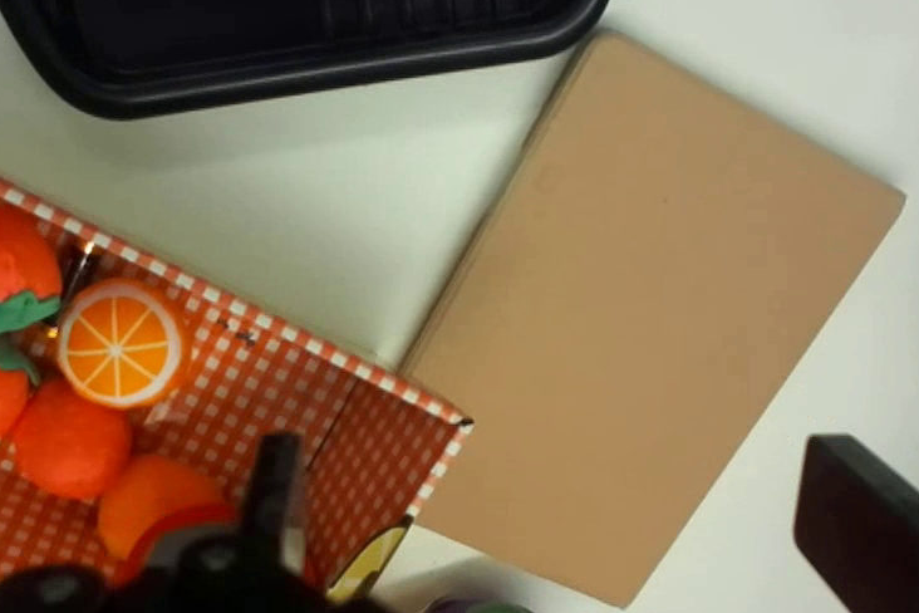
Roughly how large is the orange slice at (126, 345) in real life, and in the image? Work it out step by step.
Physical size ≈ 5.5 cm
Edge pixels: (63, 320), (185, 369)
Size in the image = √((185 - 63)² + (369 - 320)²) = 131 px
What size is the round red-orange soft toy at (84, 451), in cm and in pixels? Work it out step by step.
Physical size ≈ 4.8 cm
Edge pixels: (22, 416), (120, 472)
Size in the image = √((120 - 22)² + (472 - 416)²) = 113 px
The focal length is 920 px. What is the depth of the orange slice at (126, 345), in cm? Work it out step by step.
Depth = focal length × physical size / size in the image = 920 × 5.5 / 131 = 38.6 cm
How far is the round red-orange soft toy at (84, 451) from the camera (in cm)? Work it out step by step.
Depth = focal length × physical size / size in the image = 920 × 4.8 / 113 = 39.1 cm
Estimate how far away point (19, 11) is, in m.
0.36
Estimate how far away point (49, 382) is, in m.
0.41
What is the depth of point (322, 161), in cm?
41.4
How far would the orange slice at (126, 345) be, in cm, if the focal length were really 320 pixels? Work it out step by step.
Depth = focal length × physical size / size in the image = 320 × 5.5 / 131 = 13.4 cm
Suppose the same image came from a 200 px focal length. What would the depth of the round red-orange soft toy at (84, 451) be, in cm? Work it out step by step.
Depth = focal length × physical size / size in the image = 200 × 4.8 / 113 = 8.5 cm
